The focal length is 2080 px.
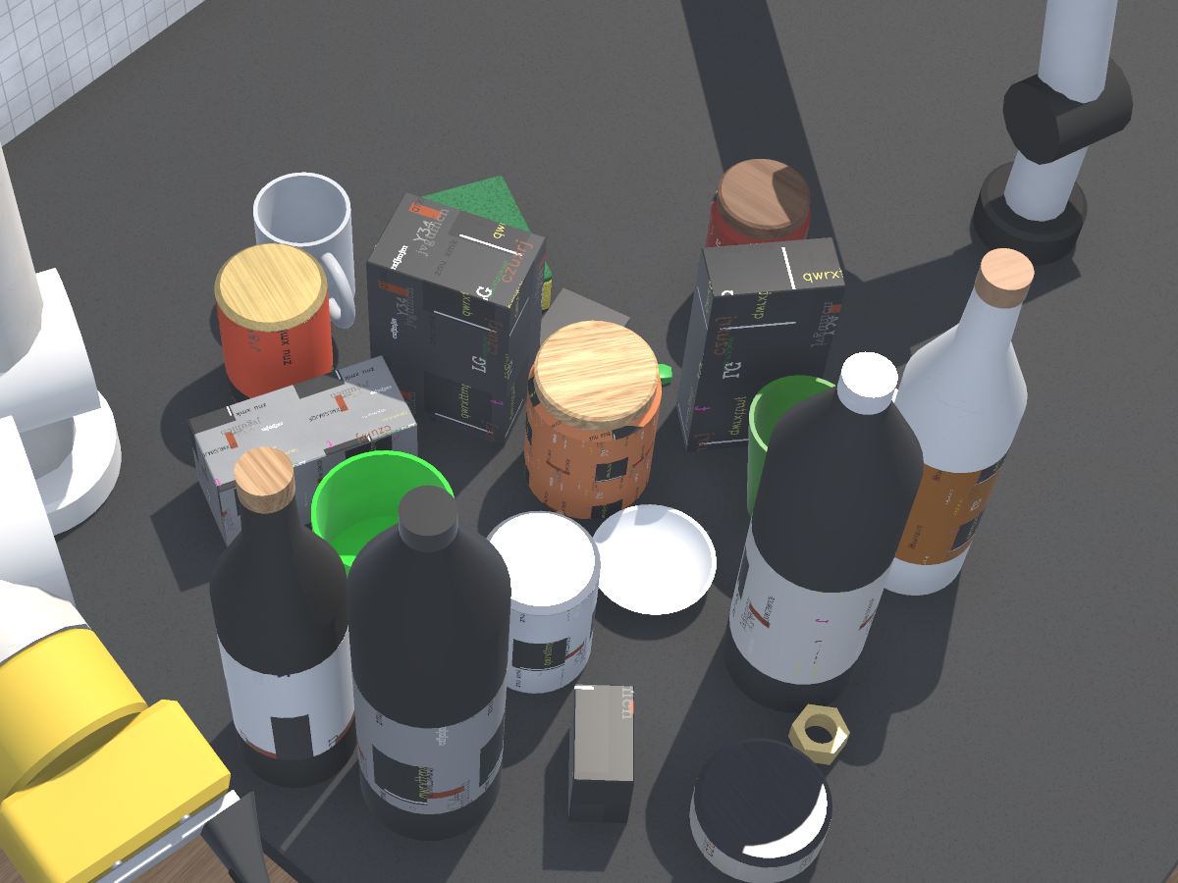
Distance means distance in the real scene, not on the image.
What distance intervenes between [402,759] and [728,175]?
0.484m

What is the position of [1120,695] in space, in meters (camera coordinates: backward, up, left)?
(-1.362, -0.166, -0.347)

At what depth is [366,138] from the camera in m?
1.595

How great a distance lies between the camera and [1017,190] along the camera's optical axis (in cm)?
153.0

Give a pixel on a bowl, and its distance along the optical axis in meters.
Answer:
[654,559], 1.394 meters

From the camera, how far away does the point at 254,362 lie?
54.59 inches

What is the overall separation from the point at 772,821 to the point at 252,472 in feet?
1.329

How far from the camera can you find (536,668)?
130.5 cm

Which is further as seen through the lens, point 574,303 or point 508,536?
point 574,303

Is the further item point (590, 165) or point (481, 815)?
point (590, 165)

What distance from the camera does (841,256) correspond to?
5.107 feet

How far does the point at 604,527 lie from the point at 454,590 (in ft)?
1.081

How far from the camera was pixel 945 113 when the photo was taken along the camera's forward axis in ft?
5.397

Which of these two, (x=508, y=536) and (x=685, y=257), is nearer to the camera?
(x=508, y=536)

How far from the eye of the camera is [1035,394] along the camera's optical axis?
1.495m

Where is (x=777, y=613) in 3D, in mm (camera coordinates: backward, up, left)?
(-1248, -103, -113)

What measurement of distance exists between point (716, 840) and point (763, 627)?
0.131 m

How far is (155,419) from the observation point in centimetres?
143.9
